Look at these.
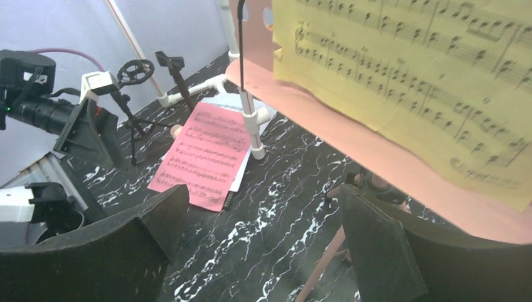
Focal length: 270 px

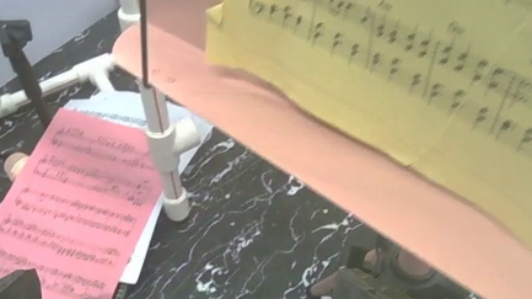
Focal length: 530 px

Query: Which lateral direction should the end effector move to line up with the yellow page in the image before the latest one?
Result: right
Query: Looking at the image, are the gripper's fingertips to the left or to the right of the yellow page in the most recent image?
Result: left
